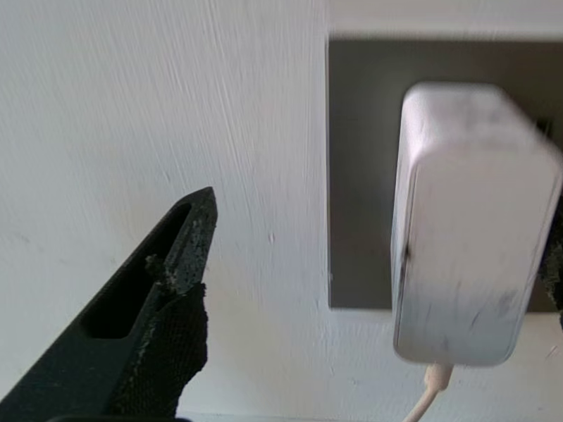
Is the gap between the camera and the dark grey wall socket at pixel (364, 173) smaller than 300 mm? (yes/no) yes
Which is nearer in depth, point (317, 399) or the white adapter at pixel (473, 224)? The white adapter at pixel (473, 224) sits closer.
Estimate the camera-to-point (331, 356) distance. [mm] Roughly 186 mm.
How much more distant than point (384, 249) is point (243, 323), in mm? The gap is 29 mm.
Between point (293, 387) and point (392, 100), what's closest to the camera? Going with point (392, 100).
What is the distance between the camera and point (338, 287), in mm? Point (338, 287) sits about 163 mm away.
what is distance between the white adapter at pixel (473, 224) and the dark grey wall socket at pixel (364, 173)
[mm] That's roughly 61 mm.
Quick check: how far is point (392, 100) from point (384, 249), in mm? I'd say 51 mm.
